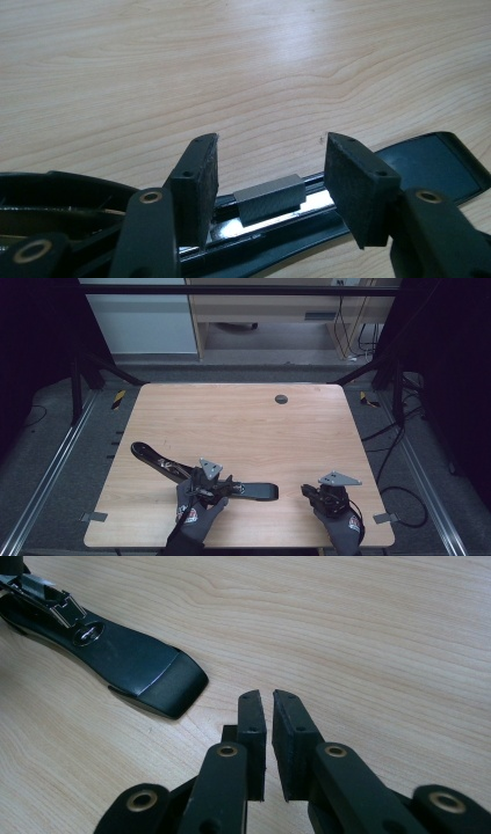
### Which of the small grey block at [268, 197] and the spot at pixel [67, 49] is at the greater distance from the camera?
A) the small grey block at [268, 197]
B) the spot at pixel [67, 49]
B

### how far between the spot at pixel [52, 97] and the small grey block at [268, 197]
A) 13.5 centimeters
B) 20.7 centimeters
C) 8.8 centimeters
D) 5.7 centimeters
B

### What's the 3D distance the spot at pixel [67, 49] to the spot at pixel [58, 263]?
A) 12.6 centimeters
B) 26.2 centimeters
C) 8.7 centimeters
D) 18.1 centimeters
B

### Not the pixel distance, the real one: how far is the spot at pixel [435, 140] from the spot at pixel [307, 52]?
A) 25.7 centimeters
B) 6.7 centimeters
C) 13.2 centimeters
C

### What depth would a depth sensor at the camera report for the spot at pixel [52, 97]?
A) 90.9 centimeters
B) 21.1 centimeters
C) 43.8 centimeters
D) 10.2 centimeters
B

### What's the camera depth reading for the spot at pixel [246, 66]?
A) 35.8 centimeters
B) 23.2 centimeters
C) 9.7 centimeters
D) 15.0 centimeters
B

